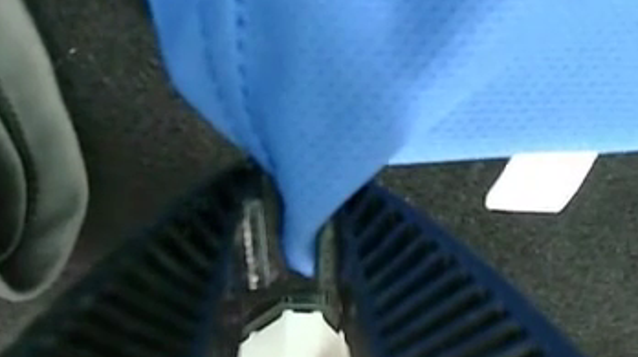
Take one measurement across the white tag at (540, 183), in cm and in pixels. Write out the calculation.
True size ≈ 1.9 cm
Edge pixels: (494, 183), (582, 183)
Size in the image = 582 − 494 = 88 px
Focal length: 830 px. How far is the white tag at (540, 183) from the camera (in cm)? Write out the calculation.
Depth = focal length × true size ÷ size in the image = 830 × 1.9 ÷ 88 = 17.9 cm
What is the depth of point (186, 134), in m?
0.180
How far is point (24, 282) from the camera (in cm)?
18.4
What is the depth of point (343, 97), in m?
0.124
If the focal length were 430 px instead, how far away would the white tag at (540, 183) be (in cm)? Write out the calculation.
Depth = focal length × true size ÷ size in the image = 430 × 1.9 ÷ 88 = 9.3 cm
